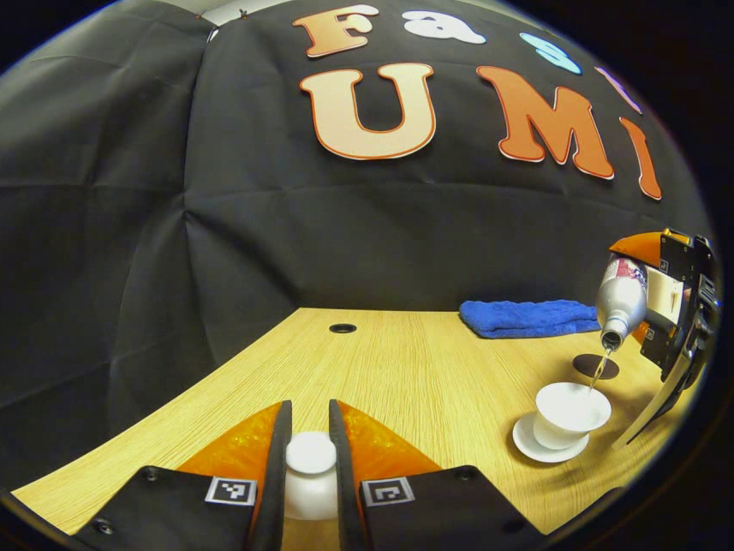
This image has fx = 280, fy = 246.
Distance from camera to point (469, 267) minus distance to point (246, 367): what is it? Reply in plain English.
Relative to the camera, point (469, 267) is deeper than point (246, 367) by 24.4 cm.
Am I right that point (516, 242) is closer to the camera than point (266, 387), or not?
no
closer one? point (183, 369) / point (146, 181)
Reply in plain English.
Of point (183, 369) and point (146, 181), the one in front from the camera's view is point (146, 181).
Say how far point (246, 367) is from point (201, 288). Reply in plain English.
A straight line from point (246, 367) to point (201, 288) would be 37.9 cm long.
